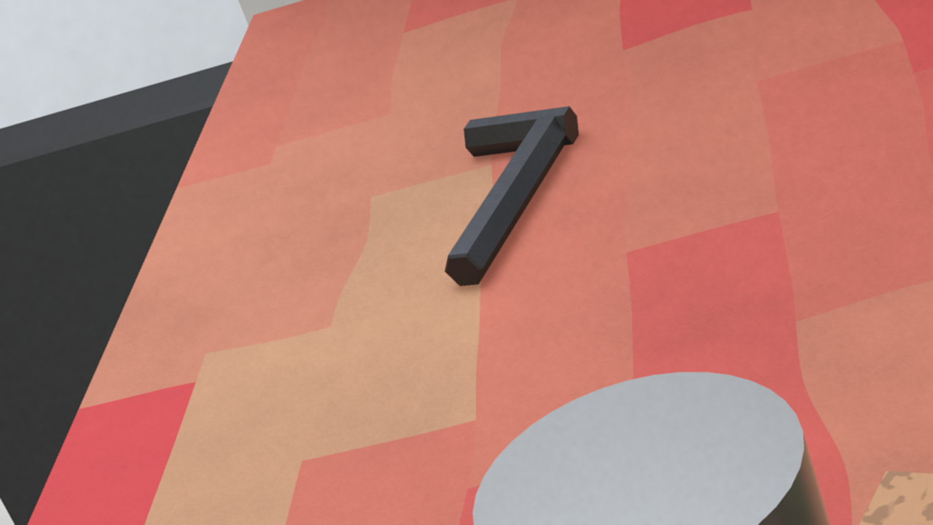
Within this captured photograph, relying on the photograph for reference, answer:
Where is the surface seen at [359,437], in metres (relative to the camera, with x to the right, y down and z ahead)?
(-0.021, 0.035, 0.366)

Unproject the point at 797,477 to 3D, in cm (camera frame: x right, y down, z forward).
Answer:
(3.5, 2.3, 19.2)

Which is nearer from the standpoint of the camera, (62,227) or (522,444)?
(522,444)

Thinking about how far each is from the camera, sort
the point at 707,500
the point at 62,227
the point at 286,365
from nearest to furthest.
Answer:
1. the point at 707,500
2. the point at 286,365
3. the point at 62,227

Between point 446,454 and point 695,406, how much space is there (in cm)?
14.6

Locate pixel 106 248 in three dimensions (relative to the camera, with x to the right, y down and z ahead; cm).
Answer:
(-29.0, -1.1, 147.4)

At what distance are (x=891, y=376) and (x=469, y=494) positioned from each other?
7.9 cm

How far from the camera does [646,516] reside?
0.635ft

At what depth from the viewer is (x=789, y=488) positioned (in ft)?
0.622

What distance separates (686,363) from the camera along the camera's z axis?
351 mm

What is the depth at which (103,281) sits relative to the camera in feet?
4.887

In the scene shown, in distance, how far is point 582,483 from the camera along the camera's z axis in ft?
0.664

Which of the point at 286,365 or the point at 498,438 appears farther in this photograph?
the point at 286,365

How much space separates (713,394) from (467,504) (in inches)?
5.16

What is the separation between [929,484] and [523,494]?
0.047 meters

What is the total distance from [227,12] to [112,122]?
5.269 ft

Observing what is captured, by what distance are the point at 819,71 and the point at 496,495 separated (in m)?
0.261

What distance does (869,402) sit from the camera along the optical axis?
1.053ft

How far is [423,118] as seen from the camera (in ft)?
1.634

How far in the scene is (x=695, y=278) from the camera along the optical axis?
37.7cm

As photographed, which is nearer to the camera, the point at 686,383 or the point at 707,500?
the point at 707,500

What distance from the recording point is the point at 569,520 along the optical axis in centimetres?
19.7

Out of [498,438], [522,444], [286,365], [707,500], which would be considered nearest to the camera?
[707,500]
